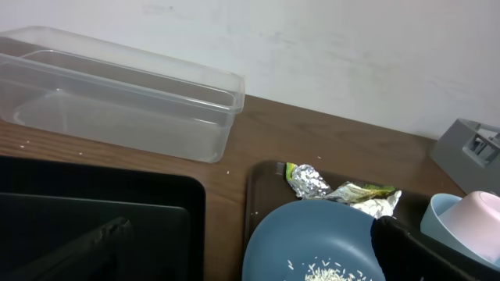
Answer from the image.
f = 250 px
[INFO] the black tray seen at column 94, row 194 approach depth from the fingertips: 5.6in
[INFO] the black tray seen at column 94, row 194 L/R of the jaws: left
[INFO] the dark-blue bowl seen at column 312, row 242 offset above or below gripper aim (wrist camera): 6.2in down
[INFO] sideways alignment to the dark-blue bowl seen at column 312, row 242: 2.8in to the right
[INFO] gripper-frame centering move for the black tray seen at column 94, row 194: 6.6in to the left, 3.8in down
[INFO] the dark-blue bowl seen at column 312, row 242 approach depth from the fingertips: 5.4in
